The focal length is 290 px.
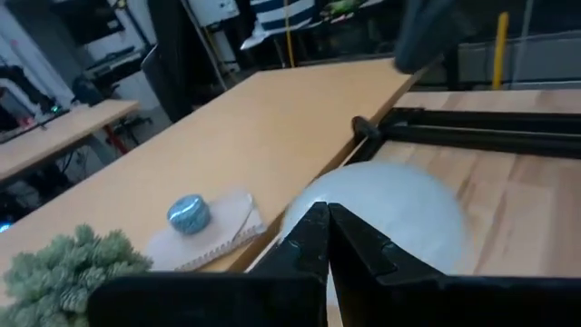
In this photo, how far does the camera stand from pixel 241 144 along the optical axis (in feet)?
2.311

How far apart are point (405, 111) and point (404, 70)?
14.83 inches

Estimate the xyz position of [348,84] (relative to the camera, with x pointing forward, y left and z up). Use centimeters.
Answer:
(79.9, -14.9, 22.1)

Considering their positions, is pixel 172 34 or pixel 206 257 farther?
pixel 172 34

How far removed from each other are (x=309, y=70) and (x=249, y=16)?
3.162 m

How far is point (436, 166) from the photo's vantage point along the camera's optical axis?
410 mm

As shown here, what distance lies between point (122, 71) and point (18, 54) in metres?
0.820

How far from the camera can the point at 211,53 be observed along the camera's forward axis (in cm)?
412.3

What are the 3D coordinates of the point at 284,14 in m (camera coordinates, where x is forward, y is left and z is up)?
(1.998, 0.058, 1.033)

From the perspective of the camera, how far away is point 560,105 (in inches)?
16.76

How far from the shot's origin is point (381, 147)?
0.491 m

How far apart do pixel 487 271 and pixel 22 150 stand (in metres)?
2.392

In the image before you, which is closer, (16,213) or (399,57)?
(399,57)

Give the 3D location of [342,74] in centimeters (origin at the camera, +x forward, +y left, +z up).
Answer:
(88.5, -14.9, 27.8)

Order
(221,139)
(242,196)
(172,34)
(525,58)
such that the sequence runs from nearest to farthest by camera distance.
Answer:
(242,196) → (221,139) → (525,58) → (172,34)

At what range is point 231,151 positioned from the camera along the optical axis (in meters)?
0.692

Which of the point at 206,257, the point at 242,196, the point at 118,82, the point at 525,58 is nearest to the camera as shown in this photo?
the point at 206,257

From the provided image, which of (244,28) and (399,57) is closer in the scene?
(399,57)

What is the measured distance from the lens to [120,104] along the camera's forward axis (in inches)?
78.88

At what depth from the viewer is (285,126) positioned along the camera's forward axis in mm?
706

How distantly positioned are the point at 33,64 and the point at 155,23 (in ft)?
4.740

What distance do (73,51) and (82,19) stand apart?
11.91 inches

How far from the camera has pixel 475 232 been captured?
31.0cm
